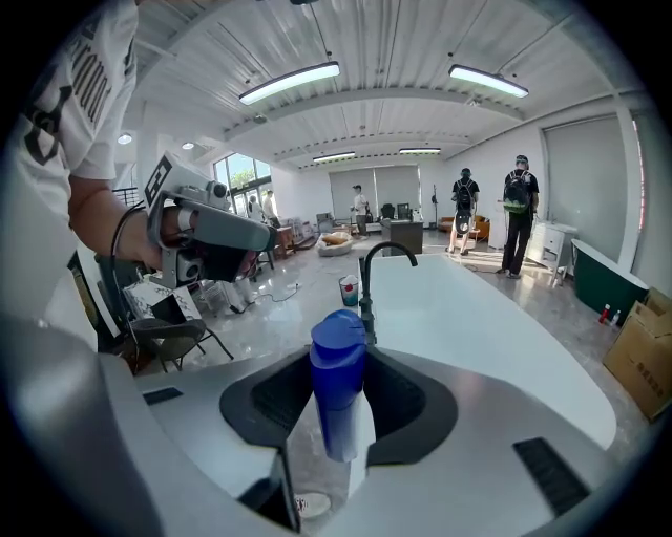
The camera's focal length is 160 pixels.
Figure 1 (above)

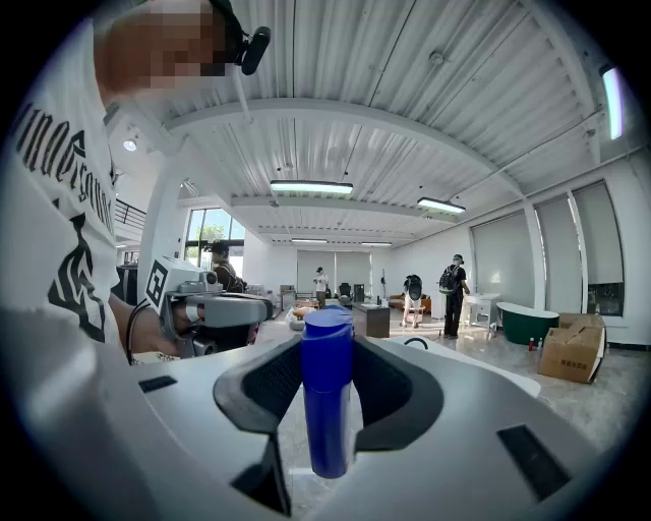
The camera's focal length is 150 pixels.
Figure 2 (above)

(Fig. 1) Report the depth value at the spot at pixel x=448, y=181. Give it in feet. 14.7 feet
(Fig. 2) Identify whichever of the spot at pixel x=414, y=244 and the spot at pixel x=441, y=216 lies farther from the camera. the spot at pixel x=414, y=244
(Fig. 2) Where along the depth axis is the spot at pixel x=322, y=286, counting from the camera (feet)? 19.5 feet
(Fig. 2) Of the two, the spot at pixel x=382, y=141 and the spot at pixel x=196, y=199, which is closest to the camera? the spot at pixel x=382, y=141
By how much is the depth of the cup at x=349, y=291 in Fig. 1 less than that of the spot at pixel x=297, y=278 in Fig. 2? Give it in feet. 14.8 feet
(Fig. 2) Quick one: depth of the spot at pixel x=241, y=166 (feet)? 6.4 feet
